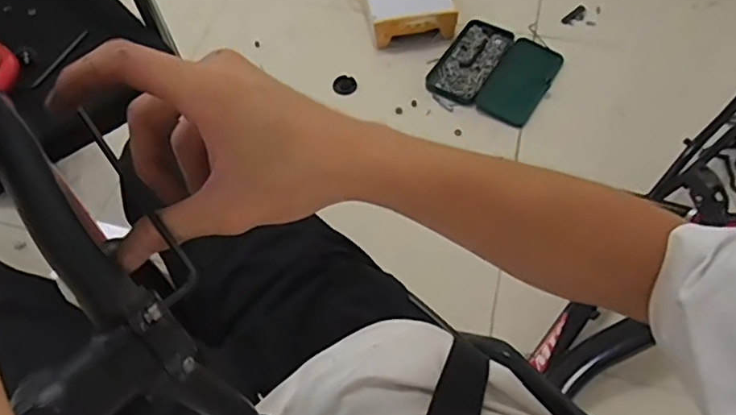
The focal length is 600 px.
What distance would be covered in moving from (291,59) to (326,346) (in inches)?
42.95

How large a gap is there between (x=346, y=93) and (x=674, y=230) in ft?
3.538

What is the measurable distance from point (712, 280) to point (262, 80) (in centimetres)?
24.4

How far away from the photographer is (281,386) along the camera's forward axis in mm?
443

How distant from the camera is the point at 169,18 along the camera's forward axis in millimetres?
1452

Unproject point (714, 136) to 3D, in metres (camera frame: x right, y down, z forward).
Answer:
(0.727, -0.150, 1.303)

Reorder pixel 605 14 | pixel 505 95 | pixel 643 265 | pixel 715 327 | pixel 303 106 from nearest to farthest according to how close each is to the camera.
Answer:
pixel 303 106, pixel 715 327, pixel 643 265, pixel 505 95, pixel 605 14

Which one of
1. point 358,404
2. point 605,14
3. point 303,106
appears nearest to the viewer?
point 303,106

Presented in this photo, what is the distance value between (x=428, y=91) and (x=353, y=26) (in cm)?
29.4

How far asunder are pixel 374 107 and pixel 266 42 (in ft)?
1.131

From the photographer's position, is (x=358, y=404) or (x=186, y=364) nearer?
(x=186, y=364)

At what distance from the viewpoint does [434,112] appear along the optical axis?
4.396ft

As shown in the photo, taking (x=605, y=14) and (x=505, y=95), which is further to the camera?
(x=605, y=14)

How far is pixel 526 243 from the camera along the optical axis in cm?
34.5

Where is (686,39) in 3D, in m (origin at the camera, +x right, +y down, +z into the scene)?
(0.766, -0.405, 1.487)

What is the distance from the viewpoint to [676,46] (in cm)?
149.6

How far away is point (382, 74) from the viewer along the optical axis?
1.391 metres

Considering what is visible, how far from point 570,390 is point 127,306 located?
89.3cm

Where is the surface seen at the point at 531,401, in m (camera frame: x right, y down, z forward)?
(0.117, 0.139, 0.440)

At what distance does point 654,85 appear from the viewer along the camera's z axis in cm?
156.3

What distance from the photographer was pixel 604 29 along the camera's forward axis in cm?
150.5

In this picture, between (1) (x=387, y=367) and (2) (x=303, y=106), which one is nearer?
(2) (x=303, y=106)

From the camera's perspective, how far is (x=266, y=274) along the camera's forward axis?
54.7 centimetres
